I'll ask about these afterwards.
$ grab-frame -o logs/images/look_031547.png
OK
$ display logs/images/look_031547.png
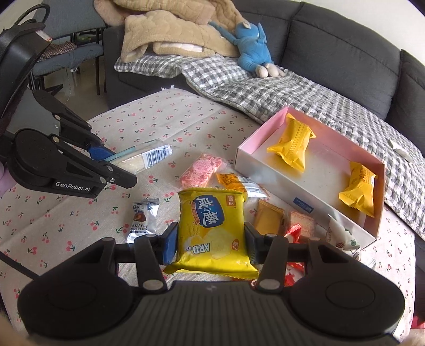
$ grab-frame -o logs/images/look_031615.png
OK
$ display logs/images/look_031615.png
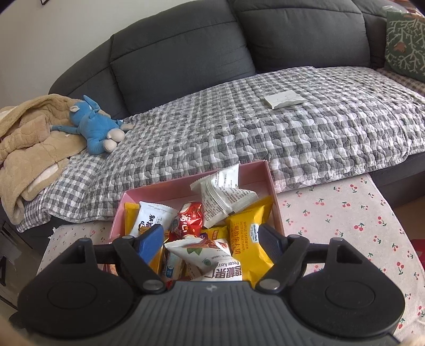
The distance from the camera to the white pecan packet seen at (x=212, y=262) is 16.8 cm.
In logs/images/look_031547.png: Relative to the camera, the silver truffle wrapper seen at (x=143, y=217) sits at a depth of 22.3 cm.
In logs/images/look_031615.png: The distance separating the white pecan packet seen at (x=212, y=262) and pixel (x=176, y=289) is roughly 12.1 cm.
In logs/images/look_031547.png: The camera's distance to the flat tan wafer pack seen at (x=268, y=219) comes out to 24.0 cm.
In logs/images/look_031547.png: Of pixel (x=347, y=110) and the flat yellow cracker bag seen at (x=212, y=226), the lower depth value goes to the flat yellow cracker bag seen at (x=212, y=226).
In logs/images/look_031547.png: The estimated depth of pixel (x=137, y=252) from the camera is 7.7 cm.
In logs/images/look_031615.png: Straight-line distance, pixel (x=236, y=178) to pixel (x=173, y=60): 63.3 cm.
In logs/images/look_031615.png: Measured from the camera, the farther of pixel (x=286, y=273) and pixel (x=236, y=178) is pixel (x=236, y=178).
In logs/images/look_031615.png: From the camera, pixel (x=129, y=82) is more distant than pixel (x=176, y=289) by 64.8 cm.
